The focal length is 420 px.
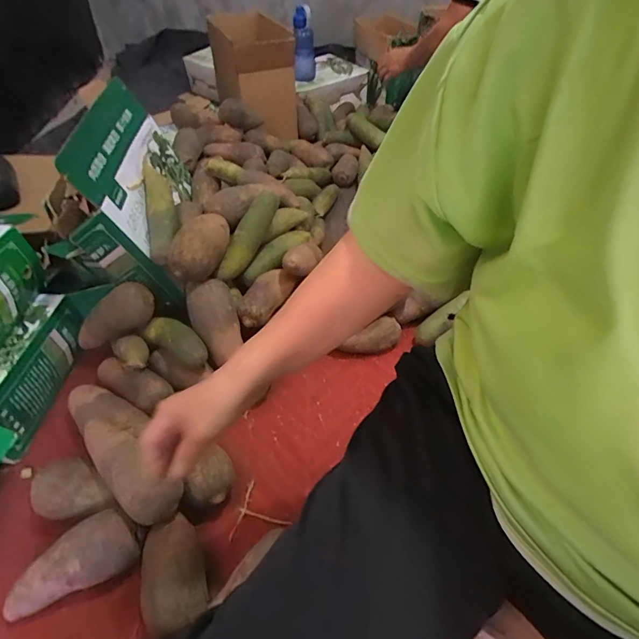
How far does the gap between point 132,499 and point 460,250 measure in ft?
1.669

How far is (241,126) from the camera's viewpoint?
127.3 centimetres

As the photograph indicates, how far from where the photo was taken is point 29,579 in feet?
1.718

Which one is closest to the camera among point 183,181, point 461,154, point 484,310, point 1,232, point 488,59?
point 488,59

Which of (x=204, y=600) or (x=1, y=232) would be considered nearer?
(x=204, y=600)

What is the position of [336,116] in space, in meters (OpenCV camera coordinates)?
(0.070, -0.819, 1.677)

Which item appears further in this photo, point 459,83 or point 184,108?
point 184,108

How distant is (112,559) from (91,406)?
10.08 inches

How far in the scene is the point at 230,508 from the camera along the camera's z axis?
64.8 cm

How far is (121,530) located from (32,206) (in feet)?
2.706

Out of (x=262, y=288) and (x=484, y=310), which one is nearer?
(x=484, y=310)

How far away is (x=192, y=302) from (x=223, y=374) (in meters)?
0.367

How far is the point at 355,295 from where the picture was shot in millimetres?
391

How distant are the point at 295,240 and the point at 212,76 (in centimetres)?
150.9

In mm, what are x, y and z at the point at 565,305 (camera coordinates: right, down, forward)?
(119, -7, 202)

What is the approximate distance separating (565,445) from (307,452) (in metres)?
0.540

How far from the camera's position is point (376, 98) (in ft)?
5.736

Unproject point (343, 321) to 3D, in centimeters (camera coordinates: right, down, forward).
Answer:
(2.3, 0.2, 39.9)

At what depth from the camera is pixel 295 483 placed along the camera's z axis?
26.31 inches

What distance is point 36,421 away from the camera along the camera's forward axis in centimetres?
70.7

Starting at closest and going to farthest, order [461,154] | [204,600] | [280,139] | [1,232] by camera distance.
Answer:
[461,154] → [204,600] → [1,232] → [280,139]

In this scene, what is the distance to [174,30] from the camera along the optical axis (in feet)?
6.130

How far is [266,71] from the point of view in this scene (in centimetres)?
125.5
